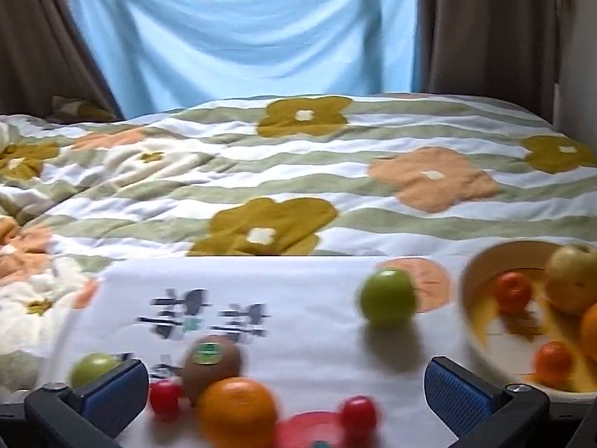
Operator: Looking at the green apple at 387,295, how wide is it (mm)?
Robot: Approximately 50 mm.
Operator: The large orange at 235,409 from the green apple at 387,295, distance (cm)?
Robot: Best guess: 16.2 cm.
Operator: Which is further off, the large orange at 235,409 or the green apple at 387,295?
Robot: The green apple is the more distant one.
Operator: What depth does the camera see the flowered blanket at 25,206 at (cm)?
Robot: Roughly 99.9 cm from the viewpoint.
